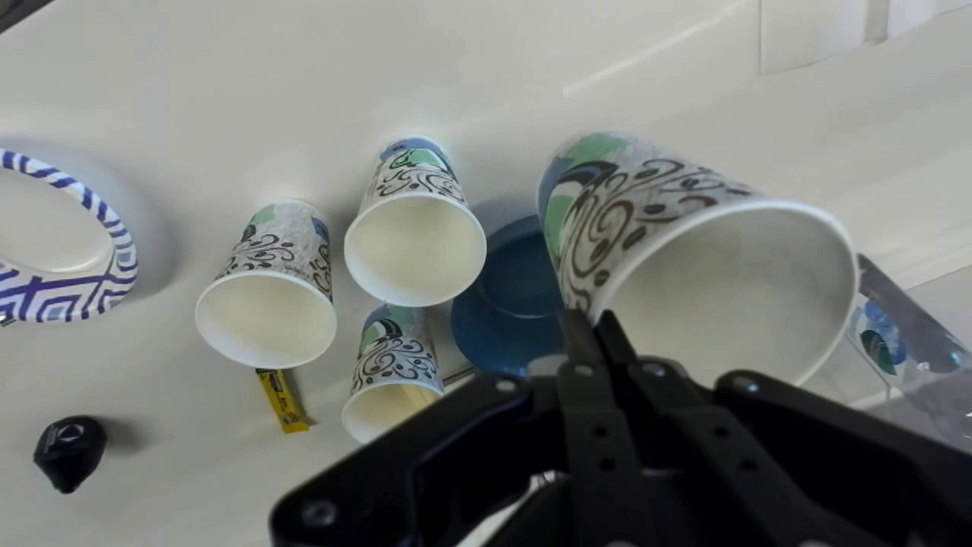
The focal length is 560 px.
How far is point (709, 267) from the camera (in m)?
0.205
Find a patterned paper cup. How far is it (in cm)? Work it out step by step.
Pixel: (416, 238)
Edges: (376, 169), (441, 302)
Size in pixels = sqrt((441 - 376)**2 + (302 - 169)**2) = 148 px
True size ~ 10.2 cm
Depth = focal length * true size / size in pixels = 560 * 10.2 / 148 = 38.6 cm
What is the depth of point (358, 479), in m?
0.093
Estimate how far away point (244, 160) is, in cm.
41.8
